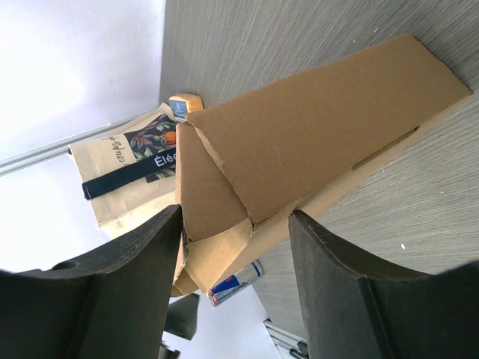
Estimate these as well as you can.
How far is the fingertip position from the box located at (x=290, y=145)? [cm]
4.4
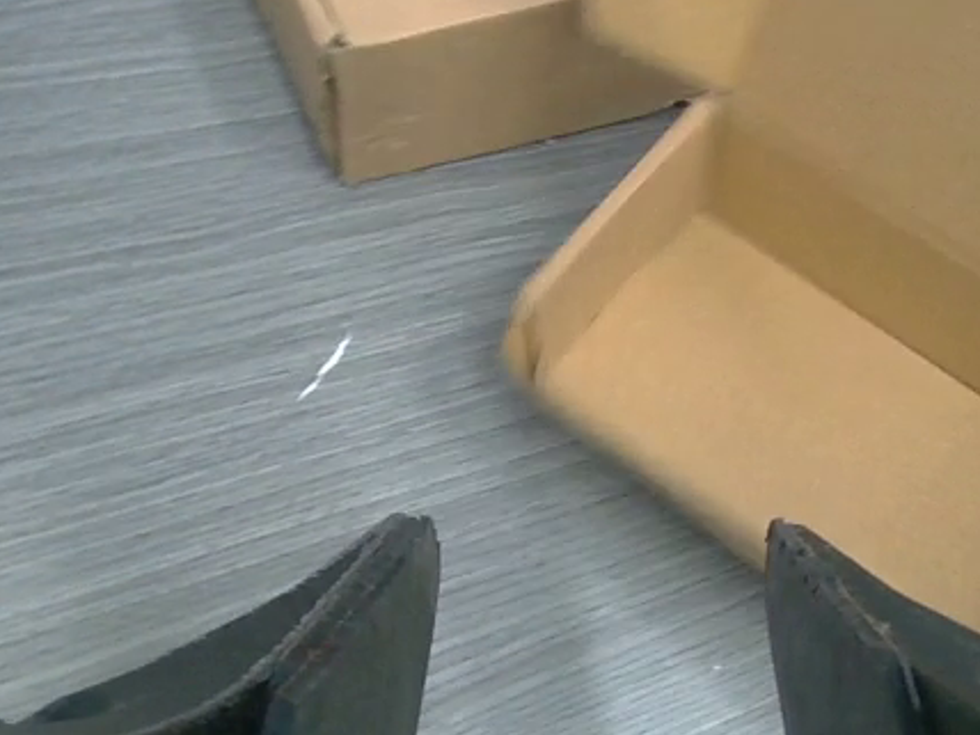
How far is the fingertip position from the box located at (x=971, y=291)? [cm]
15.7
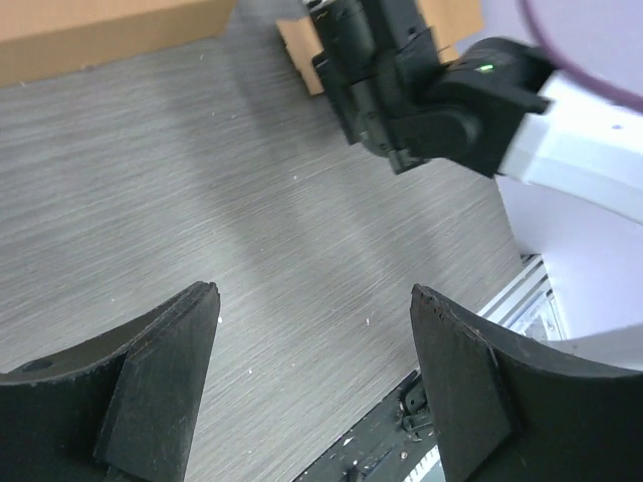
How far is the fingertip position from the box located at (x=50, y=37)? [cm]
27.6
